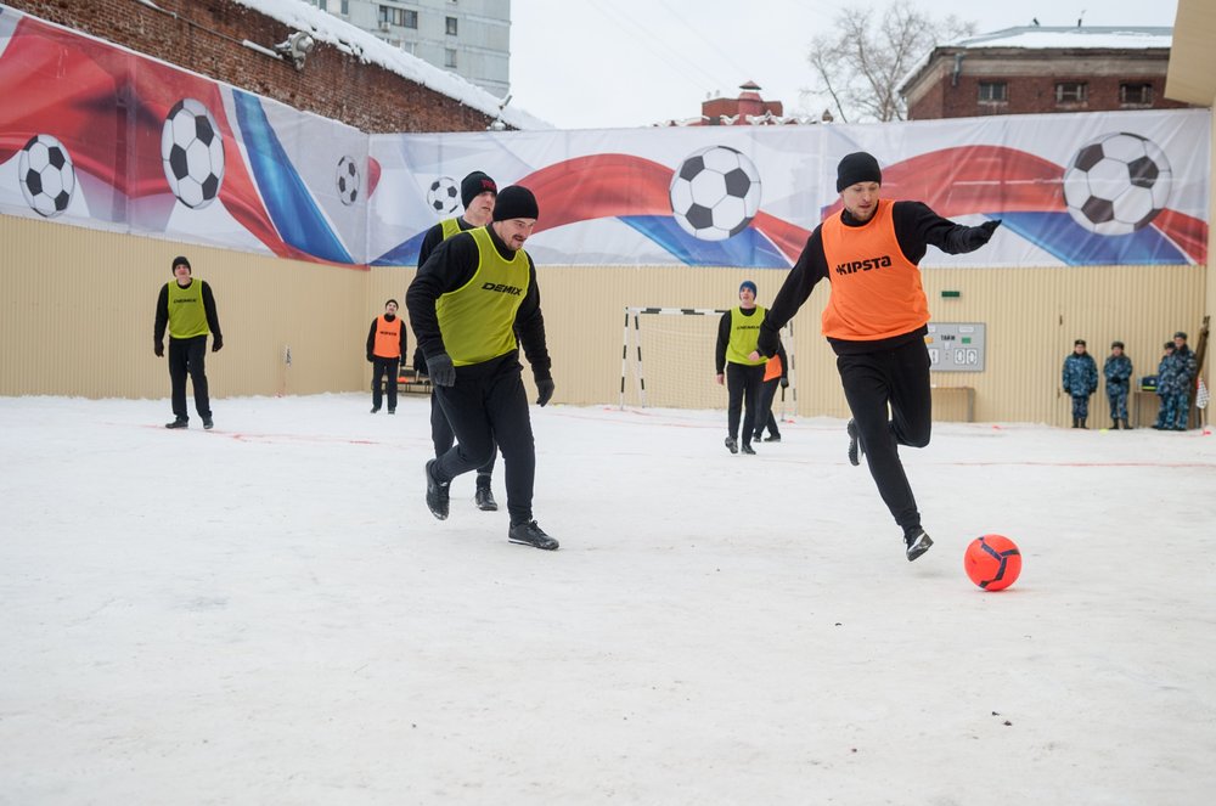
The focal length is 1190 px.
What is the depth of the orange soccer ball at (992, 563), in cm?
487.9
